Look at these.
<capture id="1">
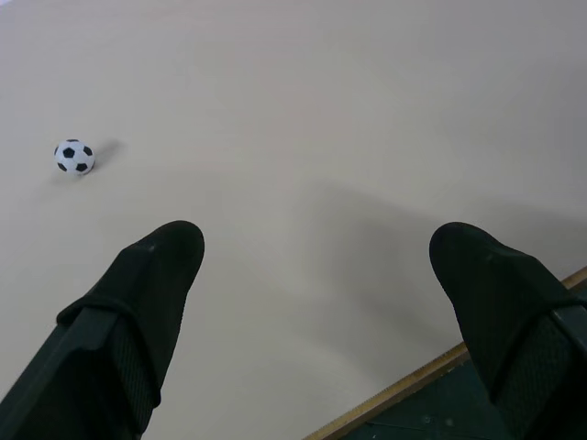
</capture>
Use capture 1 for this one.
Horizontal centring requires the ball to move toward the right.
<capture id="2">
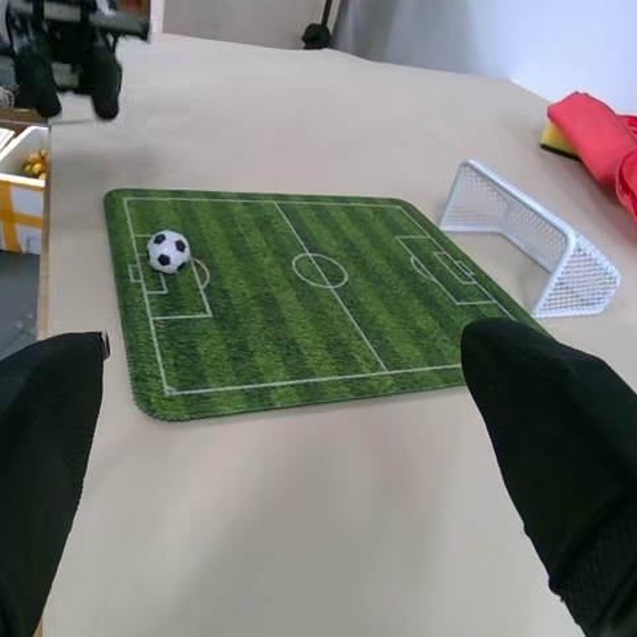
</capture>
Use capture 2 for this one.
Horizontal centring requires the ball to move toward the right.
